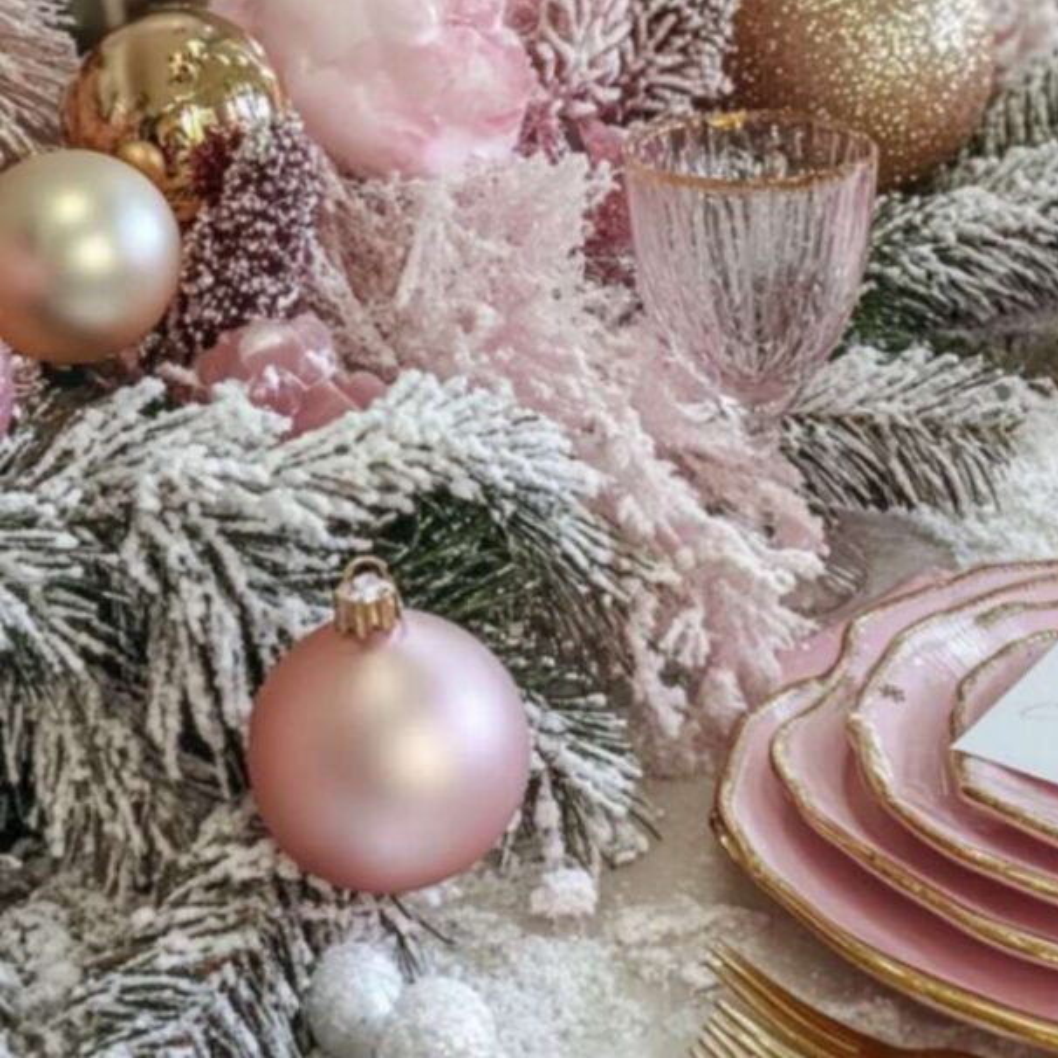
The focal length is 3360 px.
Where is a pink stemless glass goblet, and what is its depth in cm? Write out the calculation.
Position in the image: (749, 250)
Edge pixels: (742, 508), (746, 114)
Span in pixels = sqrt((746 - 742)^2 + (508 - 114)^2) = 394 px
Physical span ≈ 12.7 cm
Distance from the camera = focal length * physical span / span in pixels = 3360 * 12.7 / 394 = 108.3 cm
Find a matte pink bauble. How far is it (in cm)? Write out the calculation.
Position in the image: (388, 744)
Edge pixels: (370, 557), (395, 891)
Span in pixels = sqrt((395 - 370)^2 + (891 - 557)^2) = 335 px
Physical span ≈ 9.1 cm
Distance from the camera = focal length * physical span / span in pixels = 3360 * 9.1 / 335 = 91.3 cm
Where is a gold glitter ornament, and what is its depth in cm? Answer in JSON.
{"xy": [866, 39], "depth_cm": 127.6}
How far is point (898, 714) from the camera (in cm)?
98.4
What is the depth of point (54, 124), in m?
1.12
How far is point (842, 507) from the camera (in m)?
1.12
